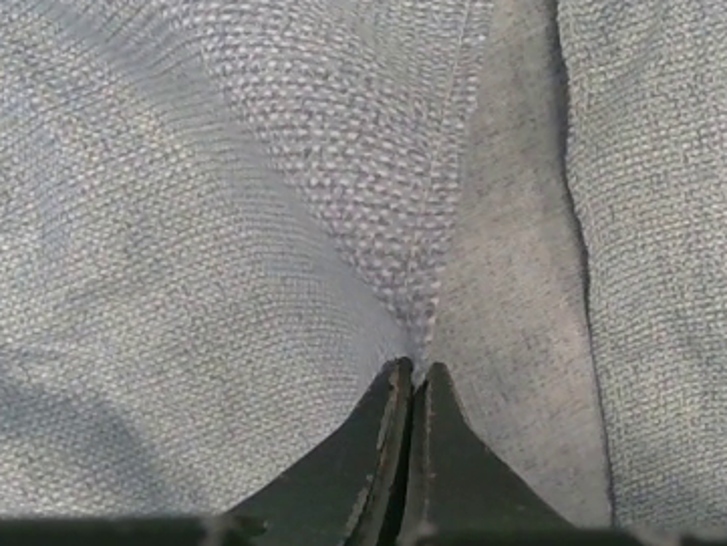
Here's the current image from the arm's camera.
**Question:** How far does the camera sit from pixel x=284, y=109?
**Answer:** Close to 214 millimeters.

**Question:** What's the camera depth reading for pixel x=200, y=424?
**Answer:** Its depth is about 247 millimeters.

**Question:** How far from the camera would you say pixel x=677, y=395 is?
**Answer:** 266 millimeters or so.

**Question:** How far does pixel x=228, y=184 lie from the point of view of this shot?
**Answer:** The depth is 233 millimeters.

**Question:** How much further away from here is pixel x=534, y=168 than pixel x=415, y=379?
**Answer:** About 114 millimeters.

**Question:** How far from the camera would you say pixel x=683, y=119 is?
**Answer:** Somewhere near 243 millimeters.

